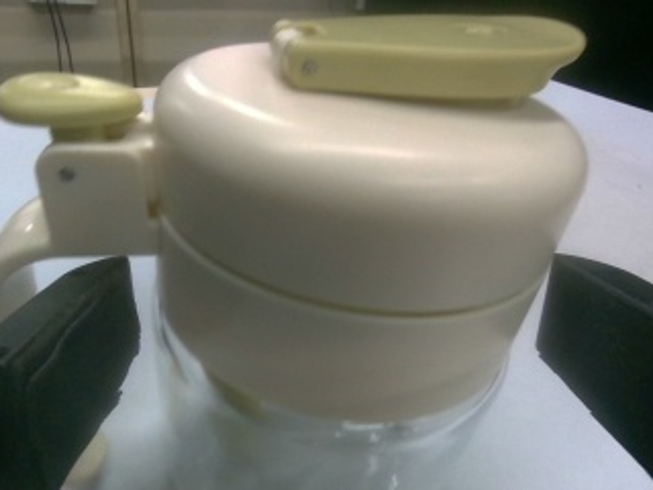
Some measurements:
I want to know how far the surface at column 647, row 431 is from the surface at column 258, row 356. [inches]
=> around 2.4 in
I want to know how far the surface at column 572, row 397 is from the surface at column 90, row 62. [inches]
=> around 58.2 in
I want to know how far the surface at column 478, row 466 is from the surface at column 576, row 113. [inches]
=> around 20.0 in
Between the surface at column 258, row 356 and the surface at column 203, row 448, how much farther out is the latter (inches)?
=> around 2.1 in
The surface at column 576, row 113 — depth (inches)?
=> around 21.2 in
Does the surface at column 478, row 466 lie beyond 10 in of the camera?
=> no
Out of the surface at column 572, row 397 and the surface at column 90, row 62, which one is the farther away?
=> the surface at column 90, row 62
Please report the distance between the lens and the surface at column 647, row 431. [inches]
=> around 2.8 in
